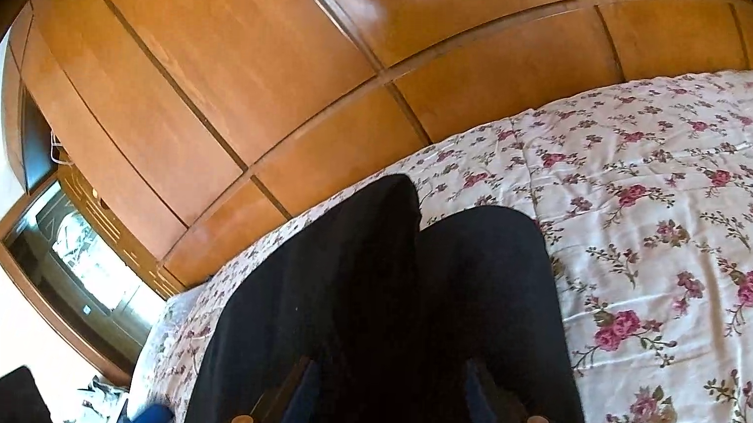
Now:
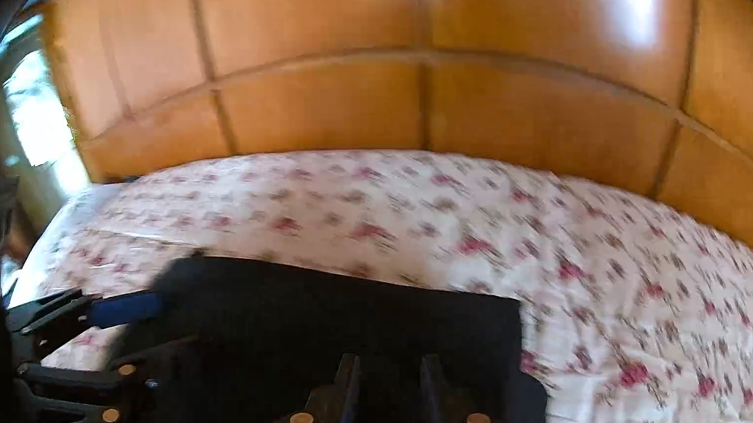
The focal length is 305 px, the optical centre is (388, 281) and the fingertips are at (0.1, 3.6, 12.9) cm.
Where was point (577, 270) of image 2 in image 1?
[559, 156]
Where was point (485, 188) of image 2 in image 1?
[475, 144]
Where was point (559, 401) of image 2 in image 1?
[568, 236]
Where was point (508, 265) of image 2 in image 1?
[503, 178]
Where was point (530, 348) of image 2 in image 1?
[533, 216]
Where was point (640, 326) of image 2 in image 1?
[627, 163]
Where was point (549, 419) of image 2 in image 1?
[564, 251]
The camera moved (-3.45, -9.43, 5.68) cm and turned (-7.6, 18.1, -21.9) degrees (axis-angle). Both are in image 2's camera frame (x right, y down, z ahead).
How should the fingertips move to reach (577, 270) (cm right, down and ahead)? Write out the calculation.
Same point in image 1: (559, 156)
Lens distortion: too large to triangulate
Estimated depth ≈ 22.8 cm
Right of the camera ≈ 16.4 cm
Down from the camera ≈ -0.9 cm
Offset = (right, down, depth) - fingertips = (16.4, -0.9, 22.8) - (0.1, 3.6, 12.9) = (16.3, -4.5, 9.9) cm
Between the fingers? no
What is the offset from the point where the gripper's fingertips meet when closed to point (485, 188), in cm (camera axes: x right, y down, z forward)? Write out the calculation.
Same point in image 1: (475, 144)
Lens distortion: too large to triangulate
Estimated depth ≈ 31.8 cm
Right of the camera ≈ 10.8 cm
Down from the camera ≈ -10.4 cm
Offset = (right, down, depth) - fingertips = (10.8, -10.4, 31.8) - (0.1, 3.6, 12.9) = (10.7, -14.0, 18.9) cm
Between the fingers? no
